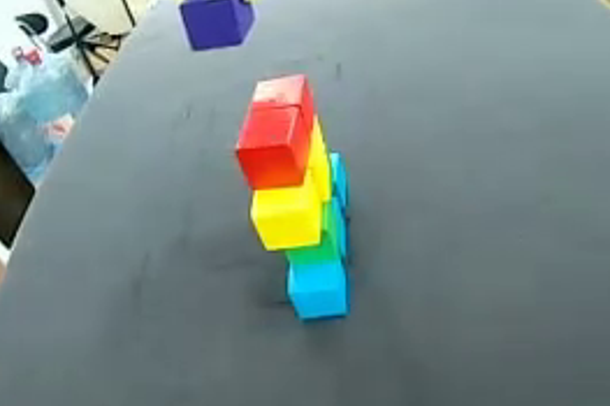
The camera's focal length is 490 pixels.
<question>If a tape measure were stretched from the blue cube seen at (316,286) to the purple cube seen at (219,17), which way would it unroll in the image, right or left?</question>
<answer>left</answer>
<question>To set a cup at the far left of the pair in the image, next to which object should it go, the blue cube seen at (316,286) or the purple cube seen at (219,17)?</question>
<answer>the purple cube</answer>
